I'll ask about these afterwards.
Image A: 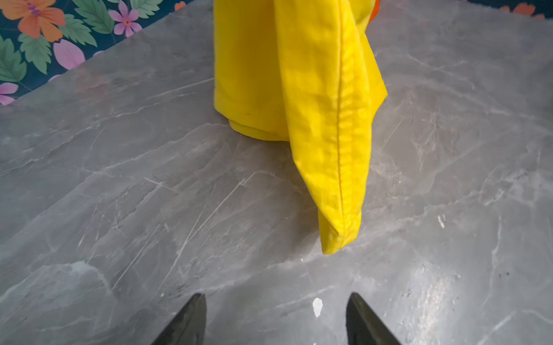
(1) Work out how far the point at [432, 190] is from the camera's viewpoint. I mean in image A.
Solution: 24.4 cm
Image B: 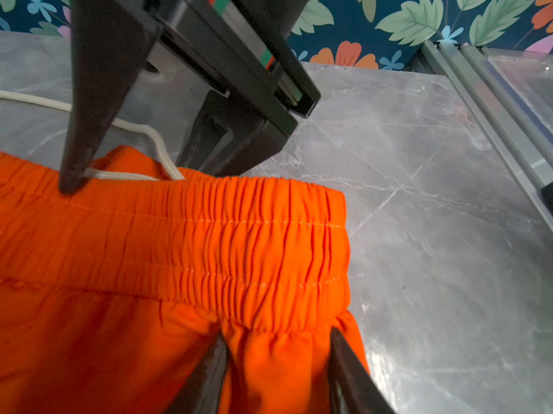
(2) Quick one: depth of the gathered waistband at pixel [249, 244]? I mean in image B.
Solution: 9.0 cm
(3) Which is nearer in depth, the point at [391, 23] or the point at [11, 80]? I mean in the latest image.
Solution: the point at [11, 80]
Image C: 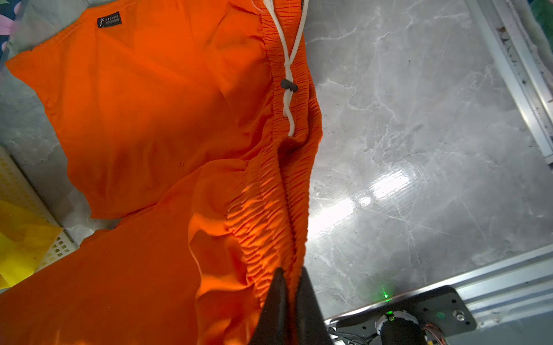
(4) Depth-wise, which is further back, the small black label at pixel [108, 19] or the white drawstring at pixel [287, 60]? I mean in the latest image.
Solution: the small black label
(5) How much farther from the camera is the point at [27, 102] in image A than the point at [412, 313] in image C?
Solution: 5.5 cm
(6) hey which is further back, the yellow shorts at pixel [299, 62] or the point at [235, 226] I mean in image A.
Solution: the point at [235, 226]
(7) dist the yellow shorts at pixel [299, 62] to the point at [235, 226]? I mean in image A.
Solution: 16.1 cm
